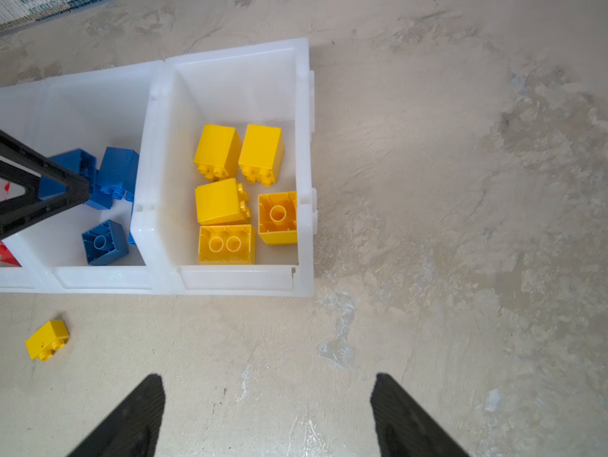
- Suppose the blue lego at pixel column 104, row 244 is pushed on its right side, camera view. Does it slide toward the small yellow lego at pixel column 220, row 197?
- No.
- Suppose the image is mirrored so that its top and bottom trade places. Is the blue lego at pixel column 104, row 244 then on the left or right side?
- Left.
